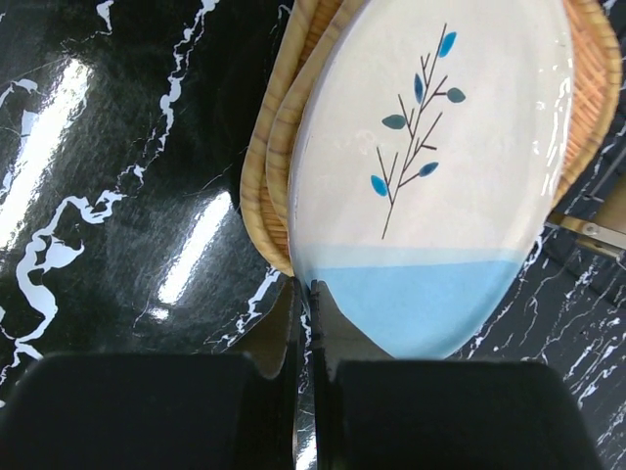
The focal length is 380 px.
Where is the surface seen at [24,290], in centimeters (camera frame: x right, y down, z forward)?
(-15.1, 2.7, 19.6)

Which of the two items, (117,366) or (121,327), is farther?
(121,327)

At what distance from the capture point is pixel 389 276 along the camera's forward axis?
7.85 inches

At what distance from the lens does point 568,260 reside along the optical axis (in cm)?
36.6

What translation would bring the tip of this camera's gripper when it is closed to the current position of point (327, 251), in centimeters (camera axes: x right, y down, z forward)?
(0.7, -1.4, 1.9)

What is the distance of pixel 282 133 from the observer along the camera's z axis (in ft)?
0.570

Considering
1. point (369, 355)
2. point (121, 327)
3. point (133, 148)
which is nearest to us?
point (369, 355)

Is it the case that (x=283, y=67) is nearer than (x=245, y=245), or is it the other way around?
(x=283, y=67)

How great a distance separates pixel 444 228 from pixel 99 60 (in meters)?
0.193

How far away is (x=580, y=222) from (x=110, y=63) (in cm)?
29.8

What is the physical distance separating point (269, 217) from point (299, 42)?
0.085 meters

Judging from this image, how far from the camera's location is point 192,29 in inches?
7.13

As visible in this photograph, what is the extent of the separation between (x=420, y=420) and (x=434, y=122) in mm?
178

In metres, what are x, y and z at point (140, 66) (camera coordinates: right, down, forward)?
(-0.082, -0.082, 0.179)

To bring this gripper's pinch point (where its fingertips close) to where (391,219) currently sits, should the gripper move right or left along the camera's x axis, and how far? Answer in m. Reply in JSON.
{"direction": "right", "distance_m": 0.040}

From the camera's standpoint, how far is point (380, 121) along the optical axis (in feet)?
0.570

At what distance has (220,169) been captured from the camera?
211mm

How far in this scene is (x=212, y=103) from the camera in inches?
7.74

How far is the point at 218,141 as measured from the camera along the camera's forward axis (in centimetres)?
20.5

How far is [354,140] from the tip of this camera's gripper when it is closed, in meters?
0.068

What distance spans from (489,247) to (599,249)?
9.3 centimetres

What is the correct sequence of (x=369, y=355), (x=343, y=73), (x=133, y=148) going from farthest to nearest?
1. (x=133, y=148)
2. (x=343, y=73)
3. (x=369, y=355)

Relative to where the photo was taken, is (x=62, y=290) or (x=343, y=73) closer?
(x=343, y=73)

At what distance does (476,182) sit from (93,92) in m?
0.204

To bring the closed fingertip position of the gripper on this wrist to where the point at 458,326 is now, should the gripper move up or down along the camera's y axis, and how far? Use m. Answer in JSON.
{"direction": "down", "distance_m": 0.036}

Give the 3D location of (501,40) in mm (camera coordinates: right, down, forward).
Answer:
(98, -103, 197)

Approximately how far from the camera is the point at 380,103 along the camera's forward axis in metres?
0.172
